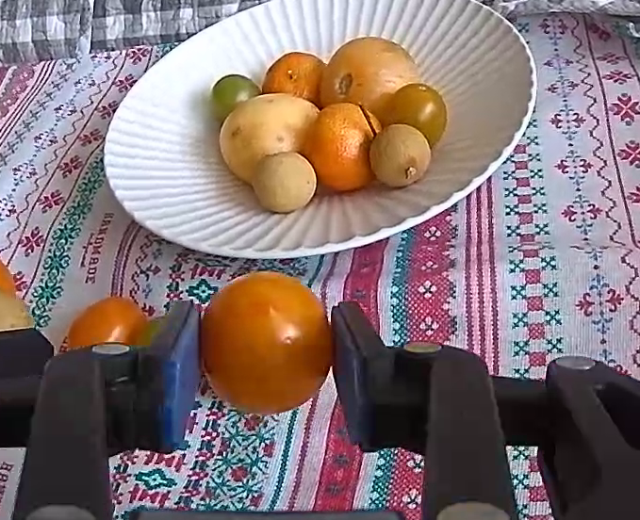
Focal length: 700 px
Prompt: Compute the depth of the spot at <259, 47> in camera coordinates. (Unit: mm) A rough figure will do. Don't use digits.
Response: three hundred ninety-four millimetres

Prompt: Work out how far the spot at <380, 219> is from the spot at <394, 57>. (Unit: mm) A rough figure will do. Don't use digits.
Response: ninety-five millimetres

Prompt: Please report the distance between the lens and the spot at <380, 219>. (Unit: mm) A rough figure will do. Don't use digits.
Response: two hundred seventy millimetres

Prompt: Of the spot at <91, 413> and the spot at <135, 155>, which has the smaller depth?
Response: the spot at <91, 413>

